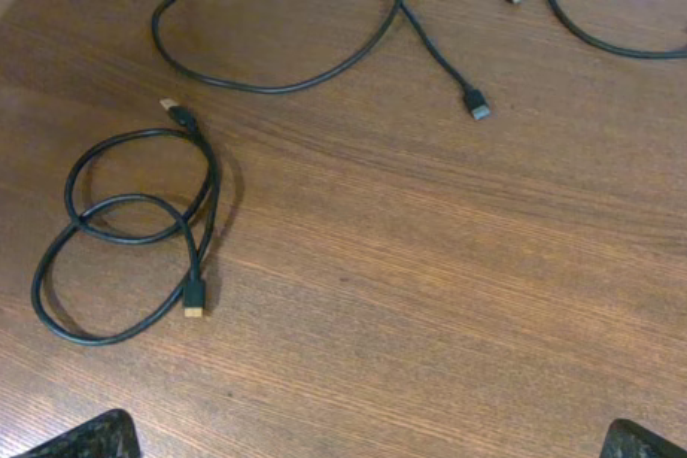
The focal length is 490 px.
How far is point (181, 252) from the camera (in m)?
0.371
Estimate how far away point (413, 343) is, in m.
0.333
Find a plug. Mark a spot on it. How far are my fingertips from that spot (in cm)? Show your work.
Where the fingertips would meet: at (375, 440), depth ≈ 9.5 cm
Plug: at (194, 290), depth ≈ 34.6 cm
Ahead = object depth − fingertip depth = 34.6 − 9.5 = 25.1 cm
Right of the fingertips ≈ -13.2 cm
Down from the fingertips ≈ -1.9 cm
Distance = √(ahead² + right² + down²) = √(25.1² + (-13.2)² + (-1.9)²) = 28.4 cm
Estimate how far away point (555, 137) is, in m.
0.388
